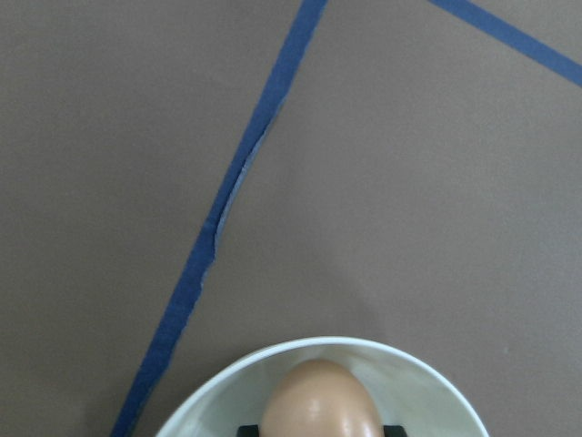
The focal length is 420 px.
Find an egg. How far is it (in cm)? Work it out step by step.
Pixel: (320, 401)
Opposite edges: (270, 398), (371, 398)
Size in pixels = 371 - 270 = 101 px
True size ≈ 3.7 cm
Depth = focal length × true size / size in pixels = 420 × 3.7 / 101 = 15.4 cm
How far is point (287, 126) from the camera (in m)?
0.180
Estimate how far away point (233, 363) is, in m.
0.170
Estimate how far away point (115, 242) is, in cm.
16.6
